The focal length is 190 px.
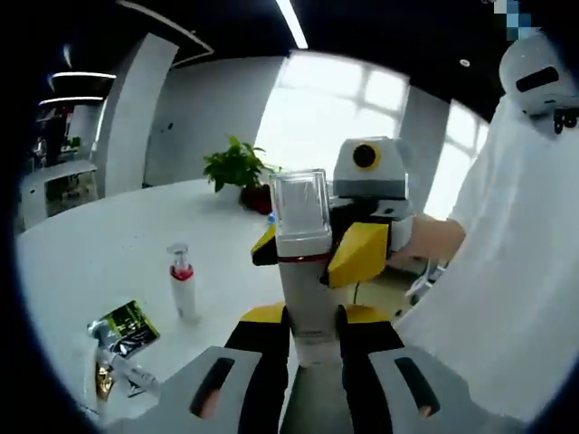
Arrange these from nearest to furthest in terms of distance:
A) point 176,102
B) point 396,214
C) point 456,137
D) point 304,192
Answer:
point 304,192 → point 396,214 → point 456,137 → point 176,102

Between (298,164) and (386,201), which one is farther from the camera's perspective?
(298,164)

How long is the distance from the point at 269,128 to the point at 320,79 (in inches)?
37.02

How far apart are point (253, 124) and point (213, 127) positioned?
633 millimetres

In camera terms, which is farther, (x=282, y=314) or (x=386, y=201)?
(x=386, y=201)

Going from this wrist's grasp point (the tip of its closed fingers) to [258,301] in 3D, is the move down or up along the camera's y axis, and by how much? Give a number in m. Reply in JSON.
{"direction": "down", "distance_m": 0.140}

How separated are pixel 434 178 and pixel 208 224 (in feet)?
8.02

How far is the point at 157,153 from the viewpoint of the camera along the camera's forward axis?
7.636 ft

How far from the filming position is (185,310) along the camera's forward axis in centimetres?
27.3

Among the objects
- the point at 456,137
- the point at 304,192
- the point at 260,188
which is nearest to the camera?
the point at 304,192

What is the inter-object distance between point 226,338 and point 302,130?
89.80 inches

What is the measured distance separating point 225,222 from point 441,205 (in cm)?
246.5

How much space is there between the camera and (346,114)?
6.625 ft

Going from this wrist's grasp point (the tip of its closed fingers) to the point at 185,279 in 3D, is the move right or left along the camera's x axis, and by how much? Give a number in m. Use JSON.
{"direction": "left", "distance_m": 0.200}

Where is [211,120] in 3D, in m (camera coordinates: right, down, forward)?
(-1.373, -1.440, 2.161)

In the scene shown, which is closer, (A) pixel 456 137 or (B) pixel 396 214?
(B) pixel 396 214

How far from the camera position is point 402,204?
0.15m

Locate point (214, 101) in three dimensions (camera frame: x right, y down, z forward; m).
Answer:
(-1.337, -1.726, 2.082)

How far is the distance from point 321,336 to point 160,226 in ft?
2.46

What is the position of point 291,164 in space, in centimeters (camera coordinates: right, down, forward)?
(-20.8, -72.2, 227.2)

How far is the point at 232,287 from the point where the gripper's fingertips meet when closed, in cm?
38.6

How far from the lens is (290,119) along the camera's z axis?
6.926ft

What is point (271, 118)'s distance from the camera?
6.974 ft

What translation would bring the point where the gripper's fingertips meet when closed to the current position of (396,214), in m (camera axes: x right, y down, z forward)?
(0.064, -0.056, 0.000)

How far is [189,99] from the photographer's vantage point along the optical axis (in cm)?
207.7

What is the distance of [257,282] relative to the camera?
49.3 cm

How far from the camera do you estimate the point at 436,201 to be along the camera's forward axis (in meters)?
2.07
